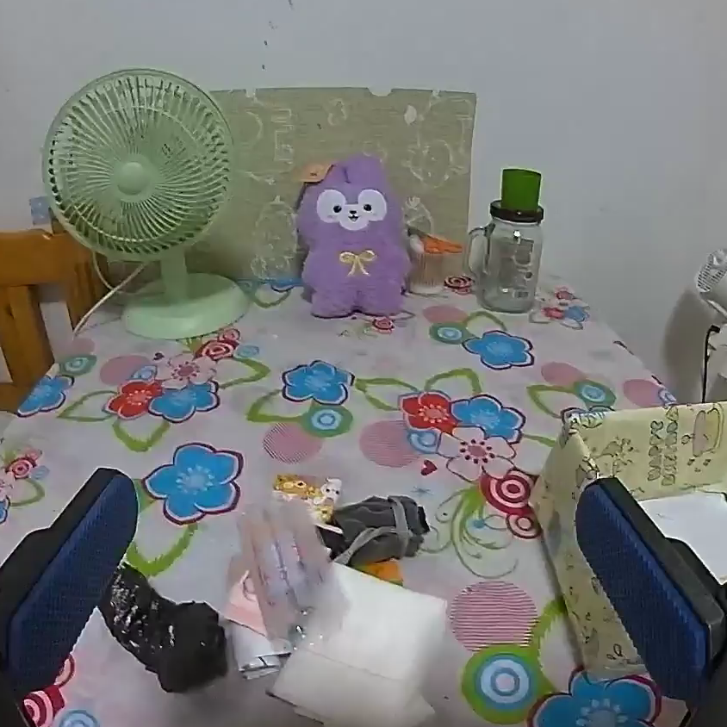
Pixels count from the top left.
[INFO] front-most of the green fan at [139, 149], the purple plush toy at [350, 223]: green fan
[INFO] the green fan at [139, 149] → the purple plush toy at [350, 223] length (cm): 29
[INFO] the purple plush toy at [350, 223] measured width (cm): 13
